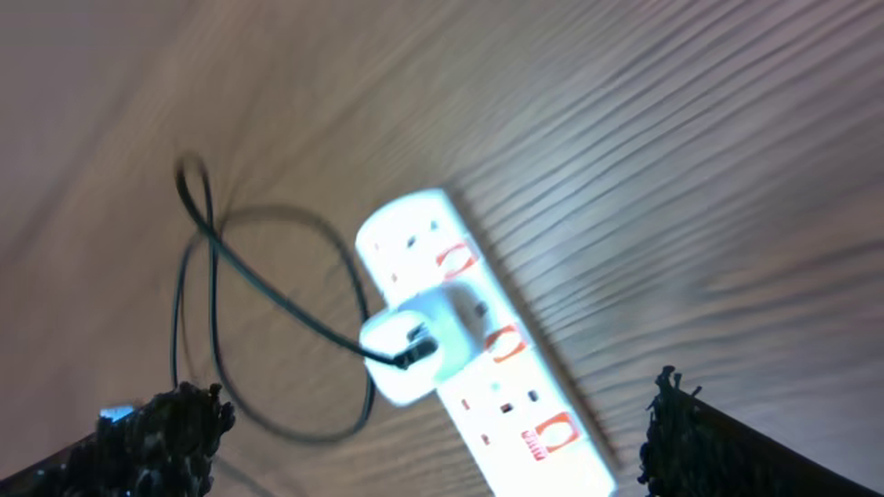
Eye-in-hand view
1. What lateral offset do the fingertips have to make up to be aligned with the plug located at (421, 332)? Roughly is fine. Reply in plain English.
1 centimeter to the left to line up with the plug located at (421, 332).
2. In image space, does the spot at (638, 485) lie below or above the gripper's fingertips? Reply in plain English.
The spot at (638, 485) appears below the gripper's fingertips in the image.
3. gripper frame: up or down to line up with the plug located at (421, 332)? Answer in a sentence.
In the end effector's frame, the vertical direction toward the plug located at (421, 332) is down.
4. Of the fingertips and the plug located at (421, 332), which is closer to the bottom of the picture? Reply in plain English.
The fingertips are closer to the bottom edge than the plug located at (421, 332).
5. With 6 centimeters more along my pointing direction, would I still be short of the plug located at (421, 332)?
yes
